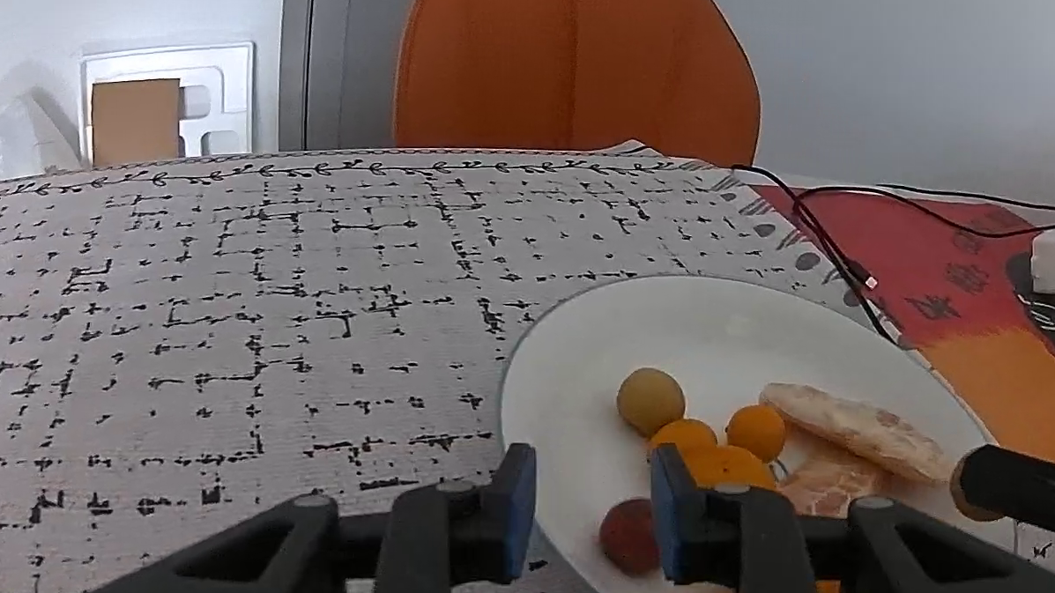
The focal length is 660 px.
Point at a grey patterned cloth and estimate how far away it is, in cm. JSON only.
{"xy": [209, 315], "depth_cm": 26.2}
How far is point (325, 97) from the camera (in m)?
1.490
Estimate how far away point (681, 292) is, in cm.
30.1
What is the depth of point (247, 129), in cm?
141.9
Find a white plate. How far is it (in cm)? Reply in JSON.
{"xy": [694, 323], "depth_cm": 29.8}
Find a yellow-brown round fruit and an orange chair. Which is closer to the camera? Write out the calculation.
Yellow-brown round fruit: pixel (650, 398), depth: about 25.1 cm
Orange chair: pixel (575, 55), depth: about 75.3 cm
Depths: 25.1 < 75.3
Closer to the camera: yellow-brown round fruit
